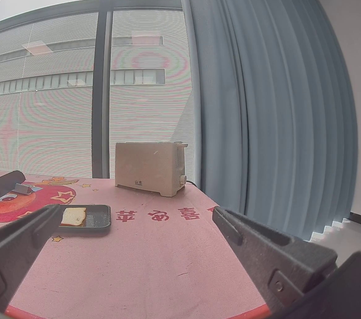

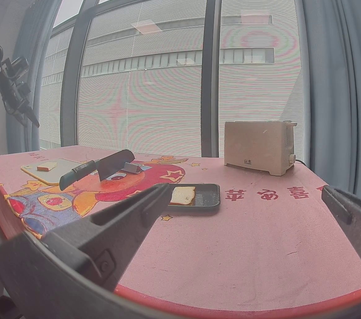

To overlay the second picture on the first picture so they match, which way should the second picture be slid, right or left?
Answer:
left
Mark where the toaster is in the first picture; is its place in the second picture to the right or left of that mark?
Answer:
right
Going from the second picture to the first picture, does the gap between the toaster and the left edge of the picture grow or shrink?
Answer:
shrink
